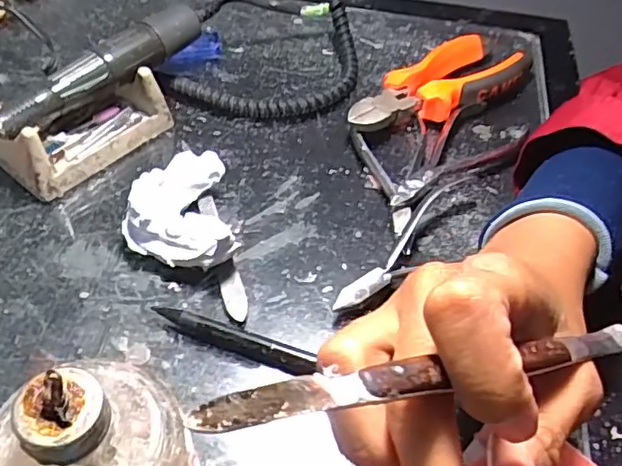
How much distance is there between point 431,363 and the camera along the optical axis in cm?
14.7

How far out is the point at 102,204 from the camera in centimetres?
36.1

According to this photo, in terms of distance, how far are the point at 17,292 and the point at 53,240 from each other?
37mm

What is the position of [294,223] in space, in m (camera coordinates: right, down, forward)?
(-0.010, -0.006, 0.359)

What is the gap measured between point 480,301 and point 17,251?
281 millimetres

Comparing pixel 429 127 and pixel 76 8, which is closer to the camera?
pixel 429 127

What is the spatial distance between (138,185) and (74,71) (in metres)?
0.089

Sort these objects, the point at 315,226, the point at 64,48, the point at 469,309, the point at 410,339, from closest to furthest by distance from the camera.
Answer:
the point at 469,309 → the point at 410,339 → the point at 315,226 → the point at 64,48

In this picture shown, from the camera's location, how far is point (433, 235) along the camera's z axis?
357 millimetres

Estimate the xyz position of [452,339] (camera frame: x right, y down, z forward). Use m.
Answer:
(0.033, 0.025, 0.142)

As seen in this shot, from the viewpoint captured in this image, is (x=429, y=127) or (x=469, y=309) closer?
(x=469, y=309)

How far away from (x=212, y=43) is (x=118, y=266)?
204mm

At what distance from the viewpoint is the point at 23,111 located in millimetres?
340

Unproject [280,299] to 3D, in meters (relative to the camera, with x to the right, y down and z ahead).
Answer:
(-0.016, 0.036, 0.326)

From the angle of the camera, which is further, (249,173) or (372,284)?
(249,173)

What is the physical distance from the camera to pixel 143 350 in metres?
0.300

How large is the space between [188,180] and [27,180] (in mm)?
93

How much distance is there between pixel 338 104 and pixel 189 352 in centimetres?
21.2

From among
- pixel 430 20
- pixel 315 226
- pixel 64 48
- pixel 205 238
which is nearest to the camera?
pixel 205 238

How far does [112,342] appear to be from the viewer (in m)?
0.302

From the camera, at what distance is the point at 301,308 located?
322mm

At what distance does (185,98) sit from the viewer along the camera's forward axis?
0.423 metres

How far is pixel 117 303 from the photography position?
318 mm
